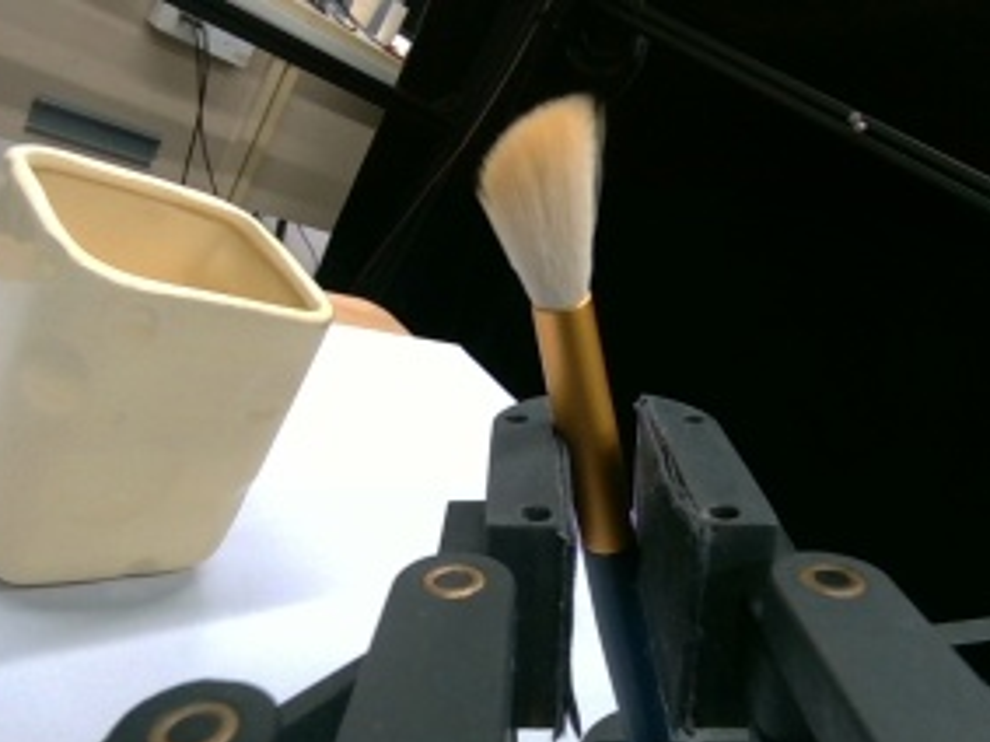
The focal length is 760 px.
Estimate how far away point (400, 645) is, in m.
0.062
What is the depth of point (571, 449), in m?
0.100
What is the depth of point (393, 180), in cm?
147.2
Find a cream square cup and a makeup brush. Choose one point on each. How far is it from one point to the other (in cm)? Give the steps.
Cream square cup: pixel (138, 327), depth ≈ 18.9 cm
Makeup brush: pixel (522, 204), depth ≈ 9.3 cm
Gap across the image ≈ 9.6 cm
Depth gap = 18.9 − 9.3 = 9.6 cm
Distance = √(gap across the image² + depth gap²) = √(9.6² + 9.6²) = 13.6 cm
